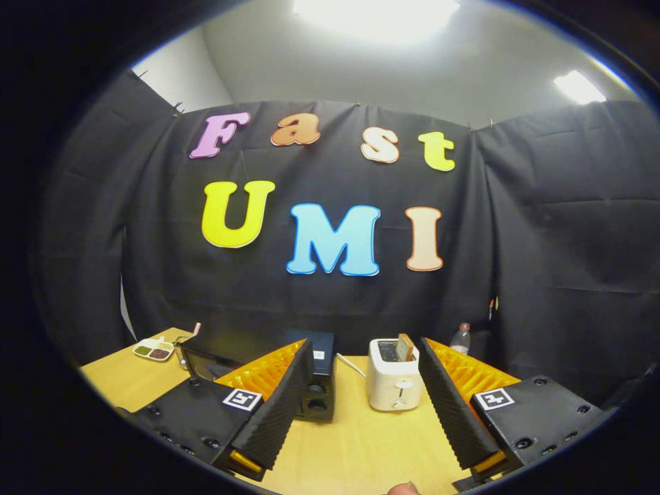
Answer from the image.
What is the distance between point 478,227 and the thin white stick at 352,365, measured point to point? About 89.7 cm, straight-line.
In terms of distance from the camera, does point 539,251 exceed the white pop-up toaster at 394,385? Yes
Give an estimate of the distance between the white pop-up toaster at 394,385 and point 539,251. It's about 83.2 cm.
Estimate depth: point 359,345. Close to 86.7 cm.
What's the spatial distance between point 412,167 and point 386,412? Best guess: 114.4 cm.
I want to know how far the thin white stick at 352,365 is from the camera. Roughly 61.0 cm.
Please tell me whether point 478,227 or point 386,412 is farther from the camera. Point 478,227 is the farther one.
